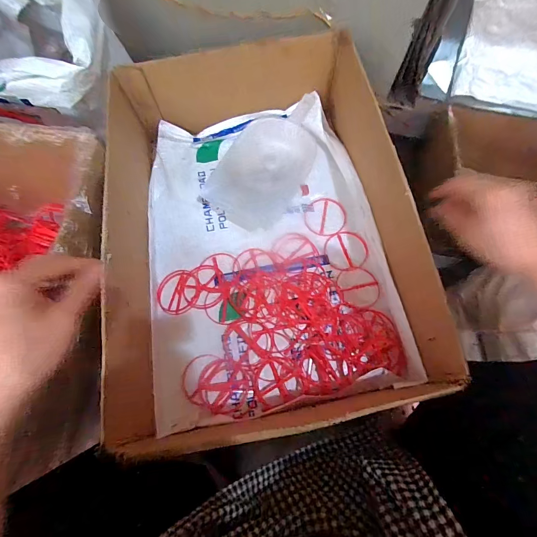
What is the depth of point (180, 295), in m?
0.593
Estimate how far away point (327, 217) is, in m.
0.648
